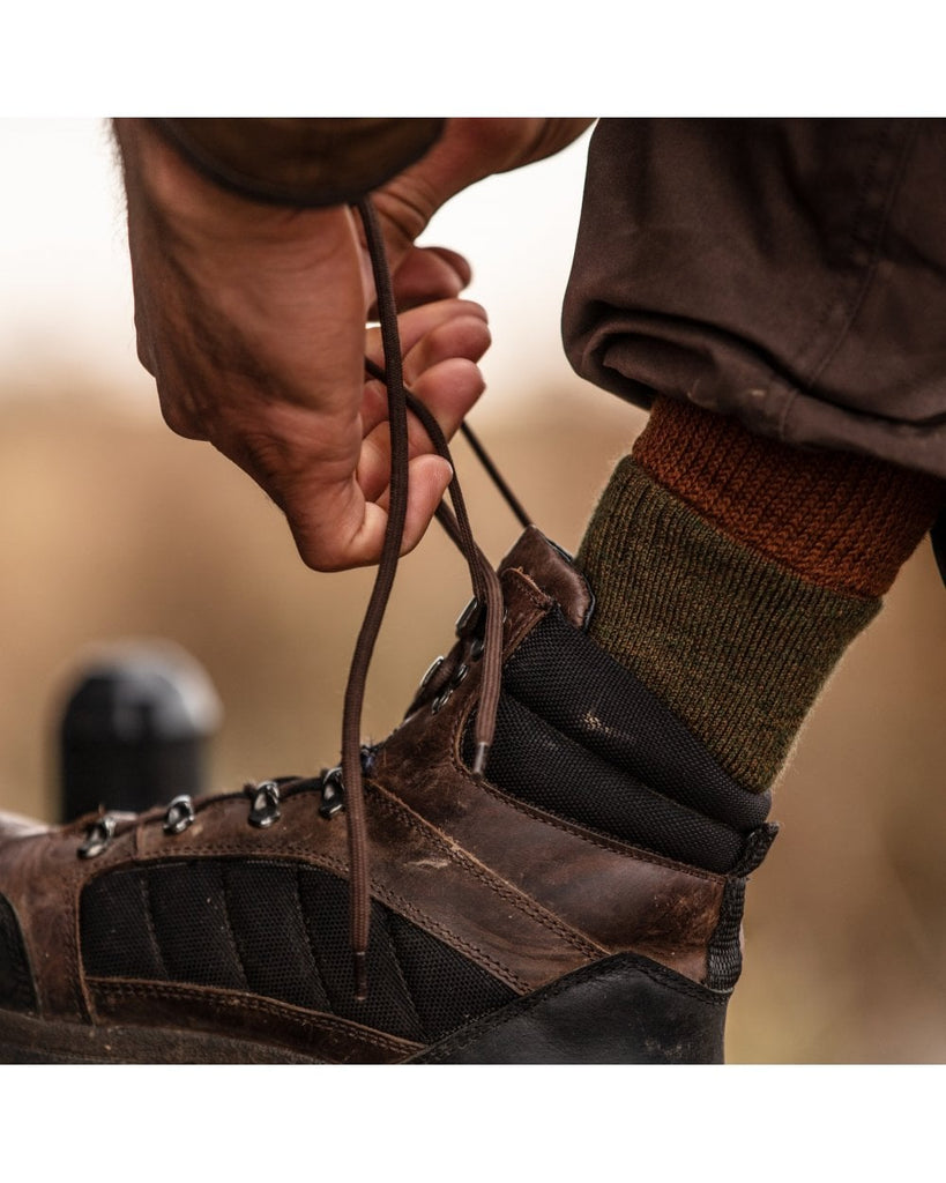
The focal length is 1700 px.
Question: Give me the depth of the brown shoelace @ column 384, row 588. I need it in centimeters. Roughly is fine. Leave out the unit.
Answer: 58

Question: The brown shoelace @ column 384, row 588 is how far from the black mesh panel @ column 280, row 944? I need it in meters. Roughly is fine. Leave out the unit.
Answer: 0.14

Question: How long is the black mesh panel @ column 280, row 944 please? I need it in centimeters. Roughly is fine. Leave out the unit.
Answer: 16

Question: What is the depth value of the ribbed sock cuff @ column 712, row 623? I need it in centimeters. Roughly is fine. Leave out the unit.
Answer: 59

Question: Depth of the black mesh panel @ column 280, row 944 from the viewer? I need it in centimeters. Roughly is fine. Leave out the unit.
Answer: 61

